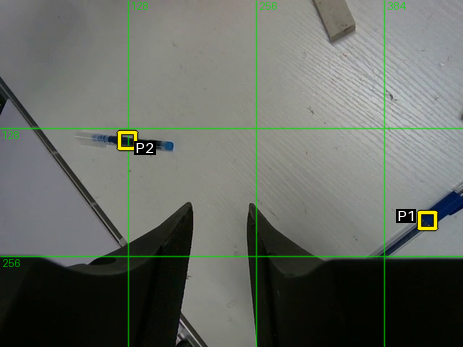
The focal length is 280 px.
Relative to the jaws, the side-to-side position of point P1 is 15.4 centimeters to the right.
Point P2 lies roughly 21.8 centimeters from the fingertips.
